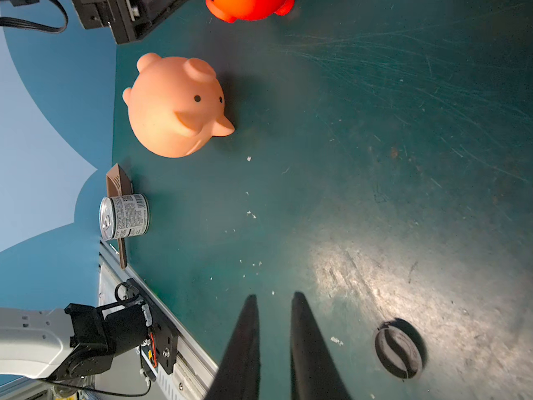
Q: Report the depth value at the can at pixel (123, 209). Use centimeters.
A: 49.8cm
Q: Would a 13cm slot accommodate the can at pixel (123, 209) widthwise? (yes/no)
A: yes
